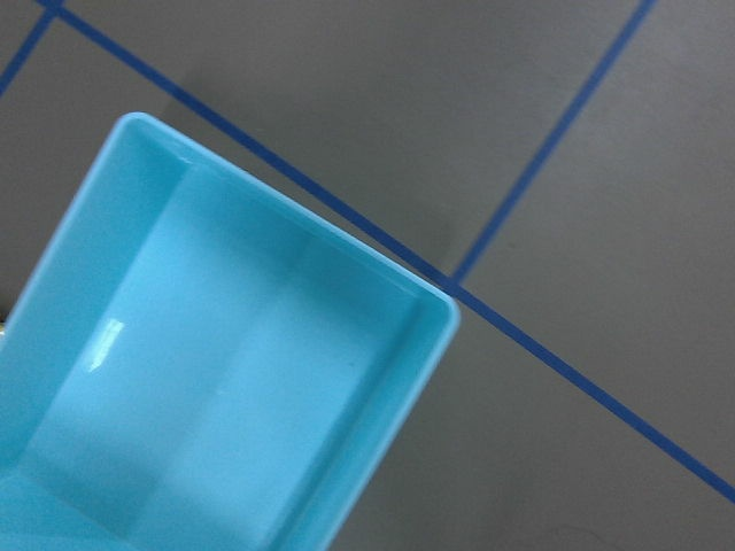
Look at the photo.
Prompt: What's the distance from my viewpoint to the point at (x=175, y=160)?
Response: About 395 mm.

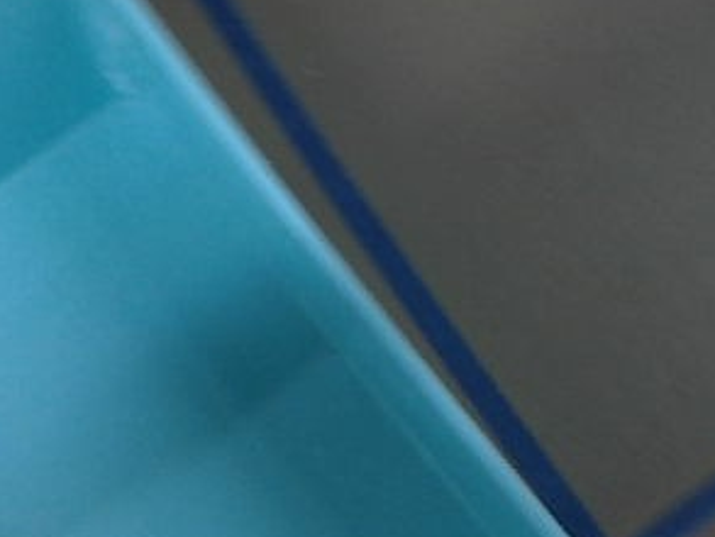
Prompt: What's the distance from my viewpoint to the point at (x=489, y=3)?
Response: About 399 mm.

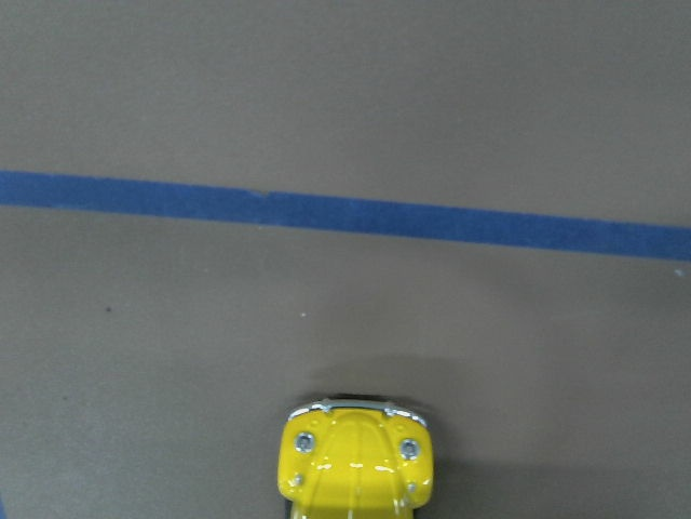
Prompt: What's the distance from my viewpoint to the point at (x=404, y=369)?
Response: About 162 mm.

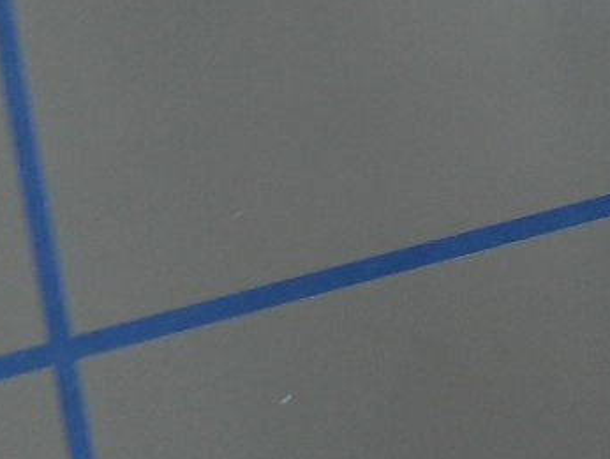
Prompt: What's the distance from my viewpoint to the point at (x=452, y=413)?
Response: About 366 mm.

